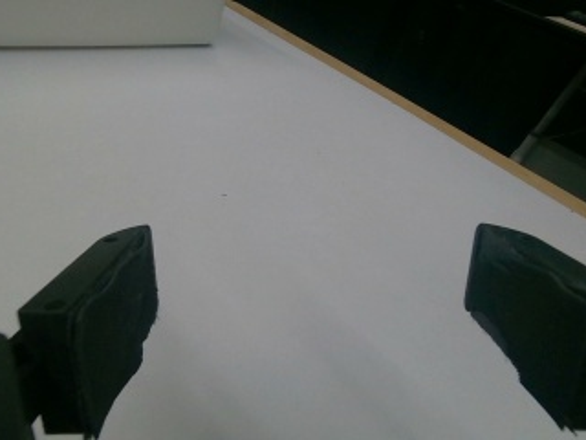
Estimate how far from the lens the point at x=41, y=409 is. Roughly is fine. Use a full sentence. The picture puts the point at x=41, y=409 at a depth of 6 cm.
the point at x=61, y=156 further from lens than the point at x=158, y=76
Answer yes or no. no
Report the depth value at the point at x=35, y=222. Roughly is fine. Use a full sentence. From the lens, the point at x=35, y=222 is about 18 cm away.
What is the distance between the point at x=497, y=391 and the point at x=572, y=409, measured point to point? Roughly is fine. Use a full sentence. The point at x=572, y=409 lies at a distance from the point at x=497, y=391 of about 13 cm.
